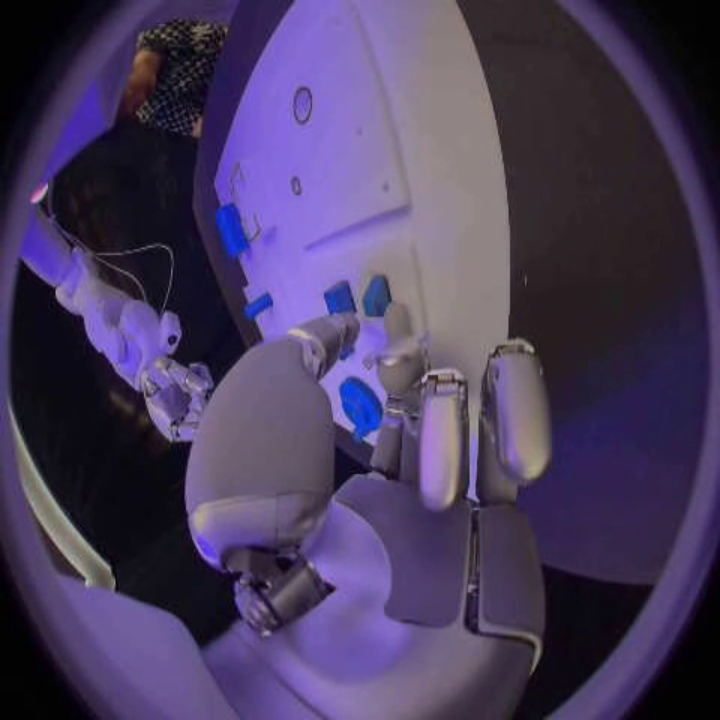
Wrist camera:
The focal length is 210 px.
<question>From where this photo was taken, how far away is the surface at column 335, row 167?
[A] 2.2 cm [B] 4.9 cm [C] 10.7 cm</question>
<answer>[C]</answer>
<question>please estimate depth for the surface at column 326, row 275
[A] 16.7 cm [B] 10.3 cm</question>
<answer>[A]</answer>
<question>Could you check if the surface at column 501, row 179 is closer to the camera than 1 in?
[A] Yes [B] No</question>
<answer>[B]</answer>
